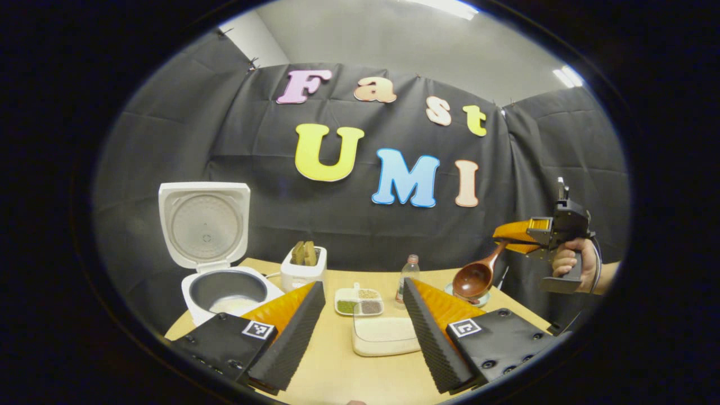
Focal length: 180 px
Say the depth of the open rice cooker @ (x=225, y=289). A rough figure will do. 0.35 metres.
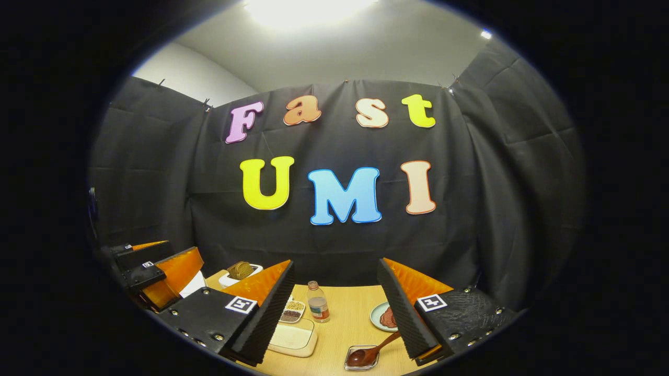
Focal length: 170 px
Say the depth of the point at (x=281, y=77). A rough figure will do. 1.53 metres.
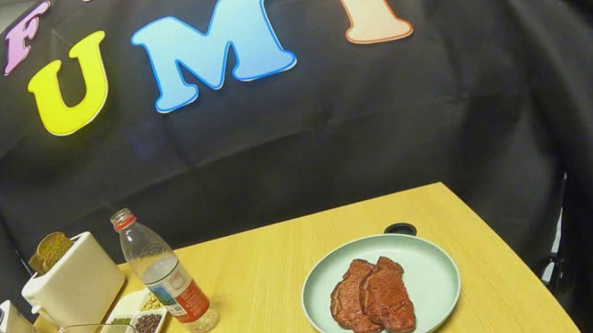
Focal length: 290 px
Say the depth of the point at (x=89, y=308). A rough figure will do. 0.39 metres.
